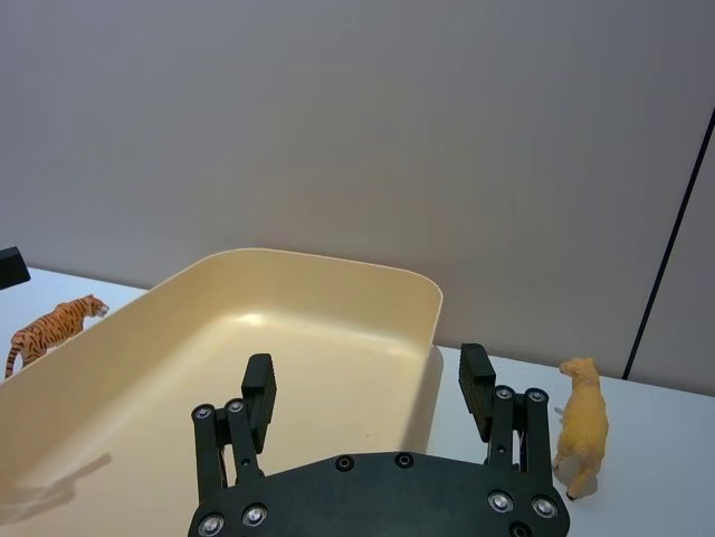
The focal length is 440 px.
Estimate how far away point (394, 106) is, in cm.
39.1
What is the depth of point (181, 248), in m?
0.520
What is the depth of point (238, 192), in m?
0.468
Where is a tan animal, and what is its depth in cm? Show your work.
Location: (582, 422)
Endpoints: (577, 497), (586, 358)
Size in the image = √((586 - 577)² + (497 - 358)²) = 139 px
Real size ≈ 10.2 cm
Depth = focal length · real size / size in the image = 440 · 10.2 / 139 = 32.3 cm
